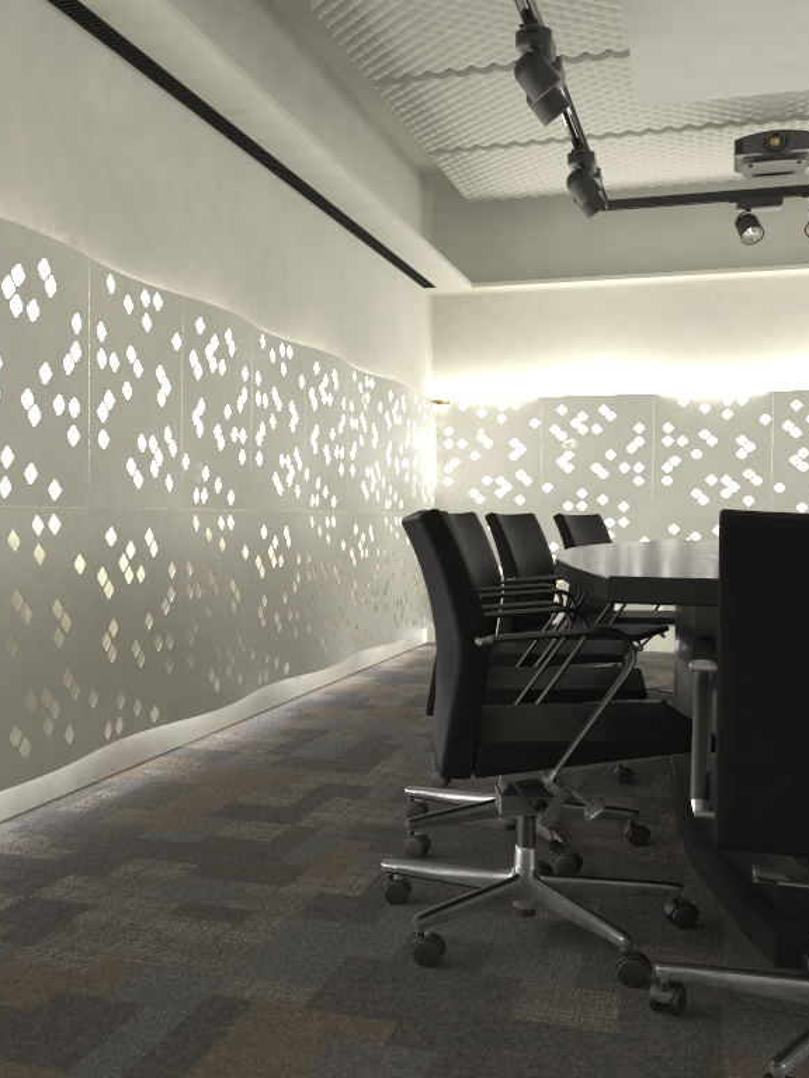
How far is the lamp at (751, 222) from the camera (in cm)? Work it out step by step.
Edge pixels: (754, 195), (754, 244)
Real span ≈ 20.3 cm
Span in the image = 244 - 195 = 49 px
Focal length ≈ 1250 px
Distance from the camera = focal length * real span / span in the image = 1250 * 20.3 / 49 = 517.9 cm
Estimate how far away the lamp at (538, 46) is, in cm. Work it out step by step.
Edge pixels: (525, 0), (540, 99)
Real span ≈ 27.6 cm
Span in the image = sqrt((540 - 525)^2 + (99 - 0)^2) = 100 px
Distance from the camera = focal length * real span / span in the image = 1250 * 27.6 / 100 = 345.0 cm
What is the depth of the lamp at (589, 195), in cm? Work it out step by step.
Edge pixels: (572, 170), (600, 211)
Real span ≈ 19.0 cm
Span in the image = sqrt((600 - 572)^2 + (211 - 170)^2) = 50 px
Distance from the camera = focal length * real span / span in the image = 1250 * 19.0 / 50 = 475.0 cm
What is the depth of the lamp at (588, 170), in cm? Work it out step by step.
Edge pixels: (576, 140), (589, 213)
Real span ≈ 26.9 cm
Span in the image = sqrt((589 - 576)^2 + (213 - 140)^2) = 74 px
Distance from the camera = focal length * real span / span in the image = 1250 * 26.9 / 74 = 454.4 cm
